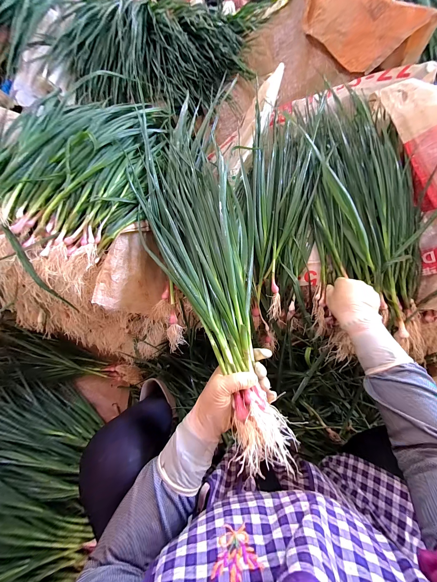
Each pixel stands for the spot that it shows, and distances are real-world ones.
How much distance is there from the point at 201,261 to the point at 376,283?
1.184 feet

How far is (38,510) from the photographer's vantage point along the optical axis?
20.62 inches

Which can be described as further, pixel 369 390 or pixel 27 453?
pixel 27 453

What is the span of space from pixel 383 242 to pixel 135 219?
0.519 metres

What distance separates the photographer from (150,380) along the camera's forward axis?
57.1 centimetres

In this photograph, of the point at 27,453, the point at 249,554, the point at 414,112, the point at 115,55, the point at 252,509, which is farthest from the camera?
the point at 115,55

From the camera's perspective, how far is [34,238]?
38.8cm

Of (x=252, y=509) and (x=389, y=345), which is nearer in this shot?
(x=252, y=509)

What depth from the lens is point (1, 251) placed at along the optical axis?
0.374 metres

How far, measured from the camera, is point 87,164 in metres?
0.448

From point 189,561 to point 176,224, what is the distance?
485mm

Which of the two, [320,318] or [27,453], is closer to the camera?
[320,318]

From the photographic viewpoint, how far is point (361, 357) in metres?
0.351

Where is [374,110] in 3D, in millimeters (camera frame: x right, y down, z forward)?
(346, -401, 478)

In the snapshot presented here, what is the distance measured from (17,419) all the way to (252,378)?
2.414 ft

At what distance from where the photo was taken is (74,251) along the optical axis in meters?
0.387

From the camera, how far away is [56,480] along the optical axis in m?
0.552

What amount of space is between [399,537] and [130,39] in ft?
4.460

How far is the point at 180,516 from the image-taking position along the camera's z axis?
0.268m

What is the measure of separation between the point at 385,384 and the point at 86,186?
61.8 centimetres

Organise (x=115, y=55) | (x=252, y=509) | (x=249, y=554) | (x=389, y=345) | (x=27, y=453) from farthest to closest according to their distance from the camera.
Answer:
(x=115, y=55) → (x=27, y=453) → (x=389, y=345) → (x=252, y=509) → (x=249, y=554)

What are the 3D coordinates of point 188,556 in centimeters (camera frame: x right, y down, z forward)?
(-2.8, 24.7, 20.1)

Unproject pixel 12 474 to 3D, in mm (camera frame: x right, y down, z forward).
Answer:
(-528, 473, 554)
